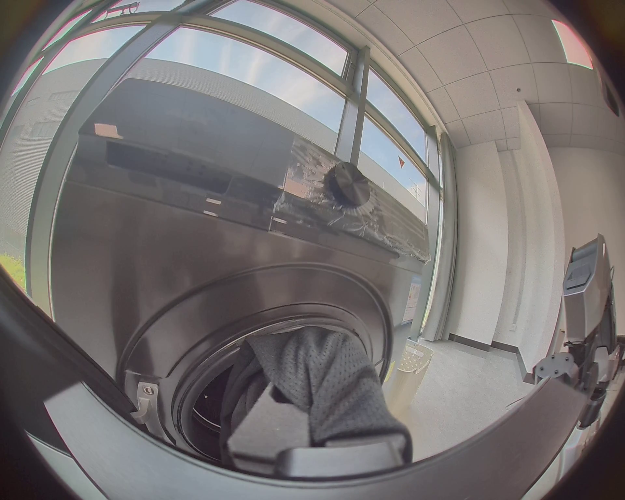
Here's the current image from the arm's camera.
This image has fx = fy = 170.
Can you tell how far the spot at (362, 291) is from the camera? 246 millimetres.
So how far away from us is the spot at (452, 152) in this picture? I'd say 1813 millimetres.
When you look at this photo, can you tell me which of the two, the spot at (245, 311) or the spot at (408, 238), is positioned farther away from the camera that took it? The more distant is the spot at (408, 238).
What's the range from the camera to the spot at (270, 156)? About 153 millimetres.
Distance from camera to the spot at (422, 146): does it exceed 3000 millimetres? No
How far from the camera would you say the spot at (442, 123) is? That's 1647 millimetres.
